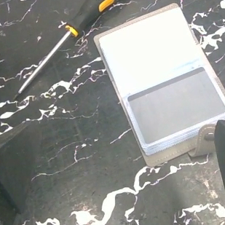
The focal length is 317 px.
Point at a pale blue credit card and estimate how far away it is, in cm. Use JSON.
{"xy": [145, 46], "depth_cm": 33.7}
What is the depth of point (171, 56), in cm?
33.4
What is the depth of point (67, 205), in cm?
30.3
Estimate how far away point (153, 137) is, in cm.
30.4
